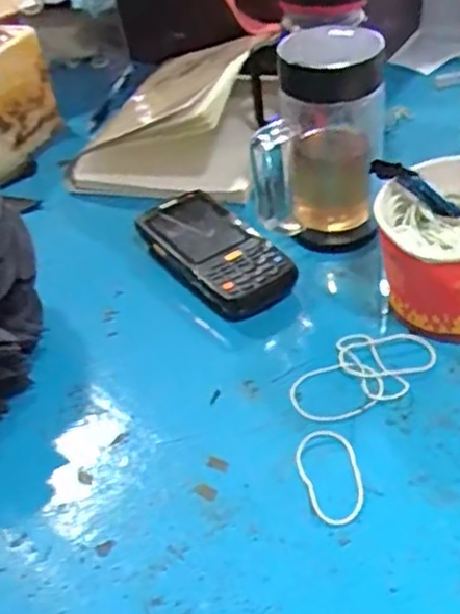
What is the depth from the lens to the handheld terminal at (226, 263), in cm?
57.4
